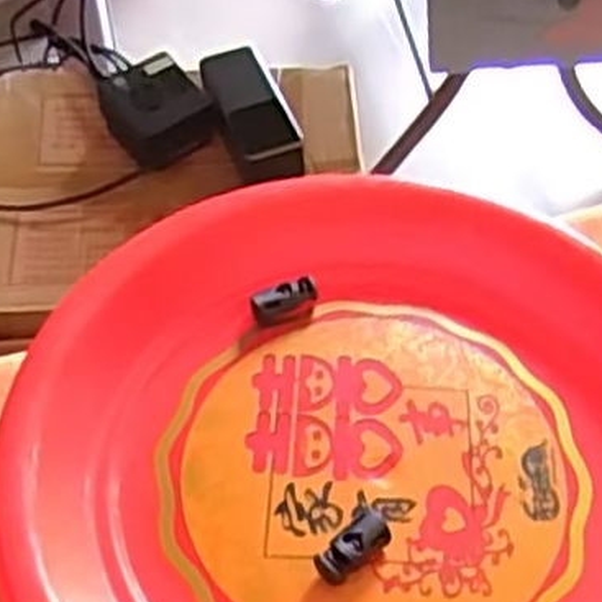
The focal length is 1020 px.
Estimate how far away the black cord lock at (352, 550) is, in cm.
35.1
